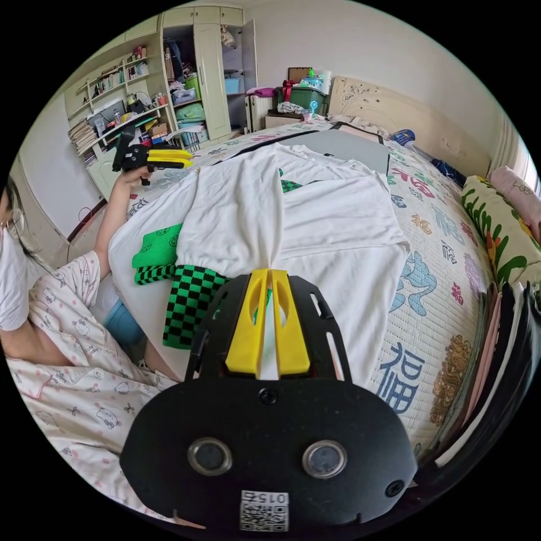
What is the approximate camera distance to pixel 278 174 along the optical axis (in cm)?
43.6

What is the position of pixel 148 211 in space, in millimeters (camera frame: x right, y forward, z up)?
(-384, 393, 197)

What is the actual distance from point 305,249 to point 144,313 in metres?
0.327

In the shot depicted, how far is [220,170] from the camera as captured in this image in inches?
19.60

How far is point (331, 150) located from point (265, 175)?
506 millimetres

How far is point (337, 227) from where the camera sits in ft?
1.024

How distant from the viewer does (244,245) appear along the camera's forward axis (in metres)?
0.296

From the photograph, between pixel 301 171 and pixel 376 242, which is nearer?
pixel 376 242

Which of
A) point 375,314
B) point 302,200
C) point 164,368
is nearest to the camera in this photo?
point 375,314

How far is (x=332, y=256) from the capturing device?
281 mm

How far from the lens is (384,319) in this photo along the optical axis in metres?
0.239

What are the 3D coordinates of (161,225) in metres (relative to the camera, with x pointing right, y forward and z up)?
(-0.293, 0.359, 0.132)

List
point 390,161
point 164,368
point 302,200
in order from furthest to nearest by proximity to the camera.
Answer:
point 390,161
point 164,368
point 302,200

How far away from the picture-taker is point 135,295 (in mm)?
254

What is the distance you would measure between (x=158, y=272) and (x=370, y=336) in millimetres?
393

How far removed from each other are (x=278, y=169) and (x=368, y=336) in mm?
532

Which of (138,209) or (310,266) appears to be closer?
(310,266)

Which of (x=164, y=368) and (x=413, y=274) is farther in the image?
(x=164, y=368)

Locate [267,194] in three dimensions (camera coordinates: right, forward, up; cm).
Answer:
(-0.6, 37.3, 20.0)

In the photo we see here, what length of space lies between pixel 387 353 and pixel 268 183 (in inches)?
18.99

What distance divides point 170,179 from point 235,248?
60.5 cm

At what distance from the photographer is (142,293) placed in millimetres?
254

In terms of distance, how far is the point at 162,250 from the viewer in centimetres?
27.2
